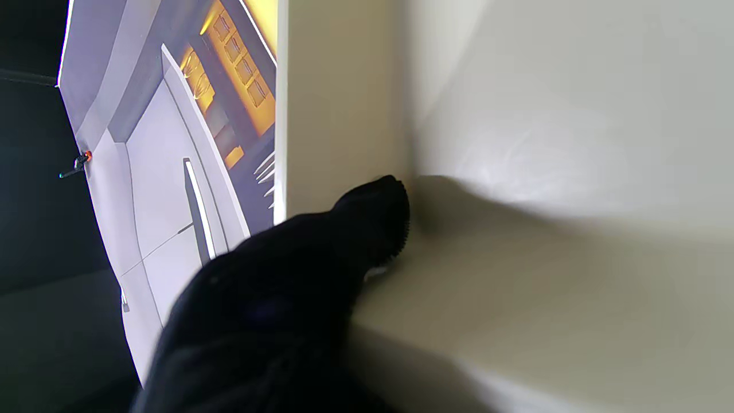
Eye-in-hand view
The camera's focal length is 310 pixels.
Depth-wise, of the surface at (214, 185) and the surface at (144, 240), the nearer is the surface at (214, 185).
Depth-wise, of the surface at (28, 316) and the surface at (107, 116), the nearer is the surface at (107, 116).
Depth-wise, of the surface at (122, 217) and the surface at (42, 297), the nearer is the surface at (122, 217).
The camera's distance to the surface at (71, 329) comes out to 146.8 cm.
A straight line from the surface at (107, 116) to the surface at (42, 297) would be 124.9 cm long.
